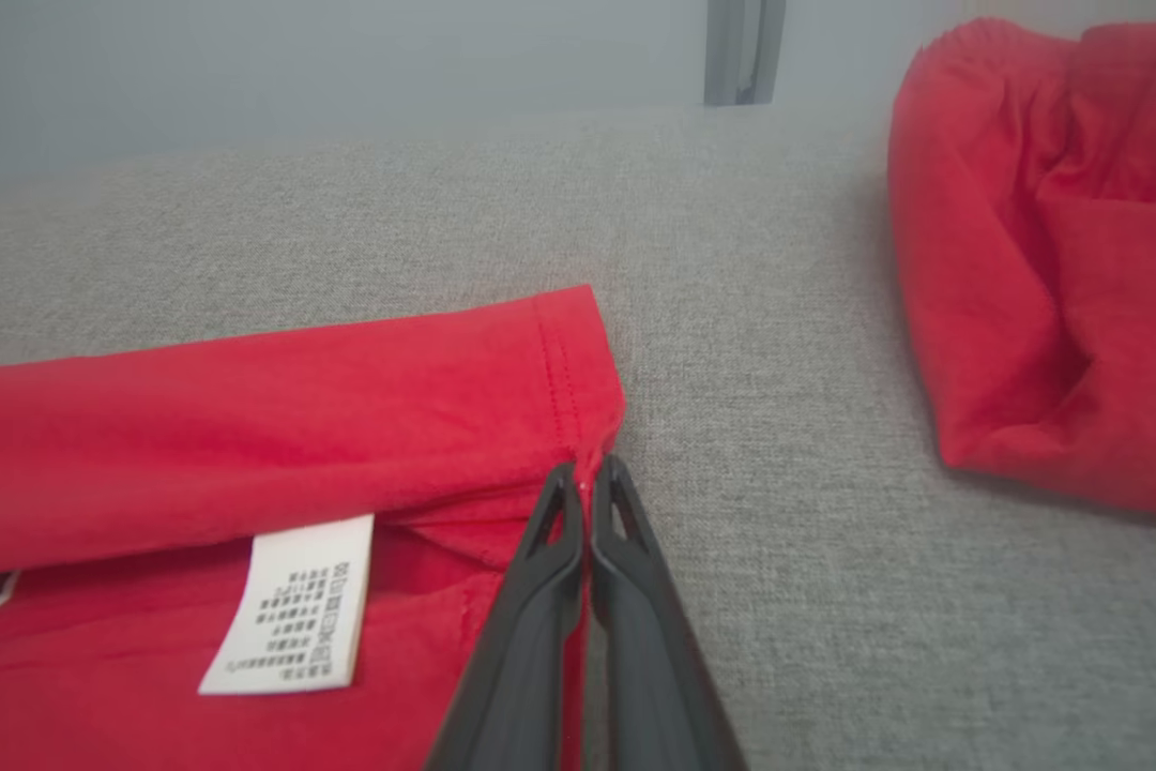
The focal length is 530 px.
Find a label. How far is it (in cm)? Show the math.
Pixel: (290, 604)
Opposite edges: (274, 693), (301, 526)
Size in the image = √((301 − 274)² + (693 − 526)²) = 169 px
True size ≈ 3.3 cm
Depth = focal length × true size / size in the image = 530 × 3.3 / 169 = 10.3 cm
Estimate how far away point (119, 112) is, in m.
0.575
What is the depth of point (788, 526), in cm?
12.1
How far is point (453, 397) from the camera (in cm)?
13.4
